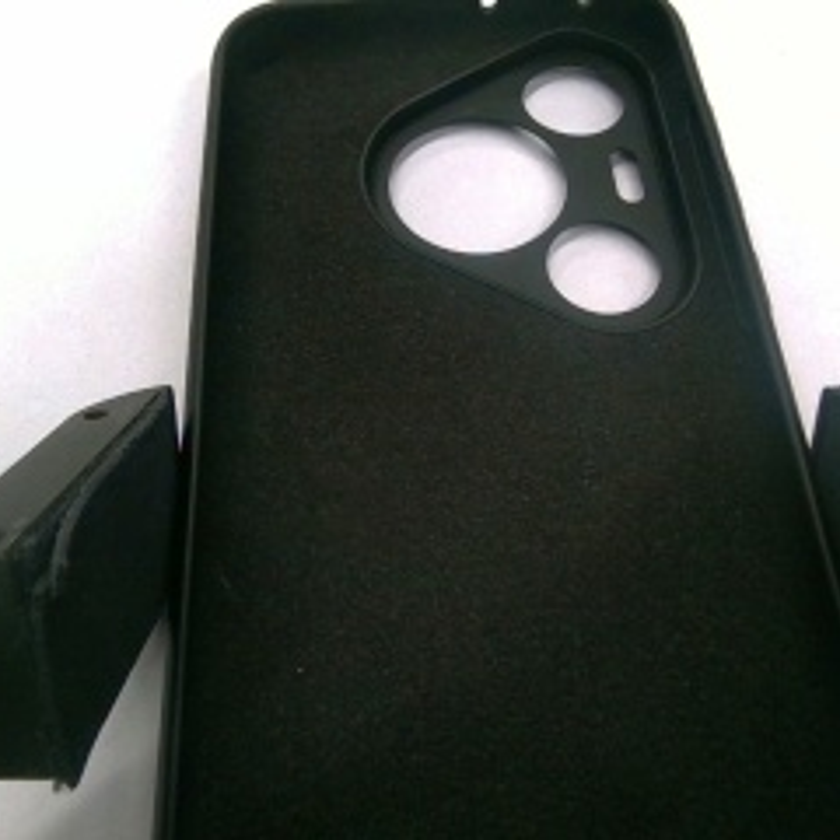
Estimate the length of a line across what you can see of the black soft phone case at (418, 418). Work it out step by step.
True span ≈ 7.4 cm
Edges: (190, 418), (796, 418)
Span in the image = 796 − 190 = 606 px
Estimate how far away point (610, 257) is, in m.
0.121
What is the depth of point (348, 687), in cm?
8.1
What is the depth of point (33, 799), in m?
0.077
